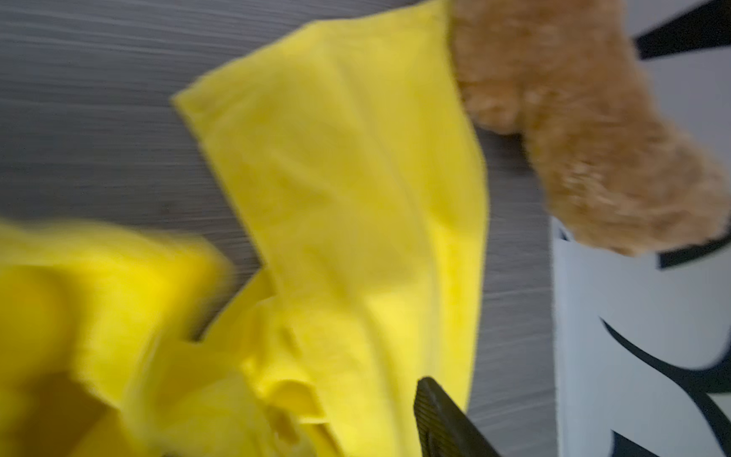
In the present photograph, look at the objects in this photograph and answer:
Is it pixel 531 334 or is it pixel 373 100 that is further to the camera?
pixel 531 334

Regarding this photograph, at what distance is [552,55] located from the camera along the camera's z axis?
175 millimetres

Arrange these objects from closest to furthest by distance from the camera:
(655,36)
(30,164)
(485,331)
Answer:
(30,164)
(485,331)
(655,36)

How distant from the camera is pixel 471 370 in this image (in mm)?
219

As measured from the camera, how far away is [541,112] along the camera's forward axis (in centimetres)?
18.6

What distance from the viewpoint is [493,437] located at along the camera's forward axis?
0.759 feet

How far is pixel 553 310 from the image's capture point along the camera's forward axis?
257 millimetres

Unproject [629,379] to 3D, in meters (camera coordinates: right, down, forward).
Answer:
(0.249, 0.134, 0.297)

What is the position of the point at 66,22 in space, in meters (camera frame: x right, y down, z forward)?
(-0.170, -0.109, 0.144)

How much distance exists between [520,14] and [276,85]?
0.149m

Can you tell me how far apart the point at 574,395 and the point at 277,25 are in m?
0.379

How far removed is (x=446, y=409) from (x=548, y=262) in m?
0.217

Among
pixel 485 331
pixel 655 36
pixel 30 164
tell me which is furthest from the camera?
pixel 655 36

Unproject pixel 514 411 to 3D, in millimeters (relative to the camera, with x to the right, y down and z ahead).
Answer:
(116, 135, 238)

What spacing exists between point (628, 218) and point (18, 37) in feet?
1.136

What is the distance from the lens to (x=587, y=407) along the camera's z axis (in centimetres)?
28.9

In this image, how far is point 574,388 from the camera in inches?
11.06

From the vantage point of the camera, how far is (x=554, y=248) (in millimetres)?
261

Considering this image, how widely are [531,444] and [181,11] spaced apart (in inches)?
15.23

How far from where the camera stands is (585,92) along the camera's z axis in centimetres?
17.3

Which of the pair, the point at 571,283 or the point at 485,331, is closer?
the point at 485,331

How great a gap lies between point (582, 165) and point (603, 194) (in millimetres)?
18

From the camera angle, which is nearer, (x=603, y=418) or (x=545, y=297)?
(x=545, y=297)
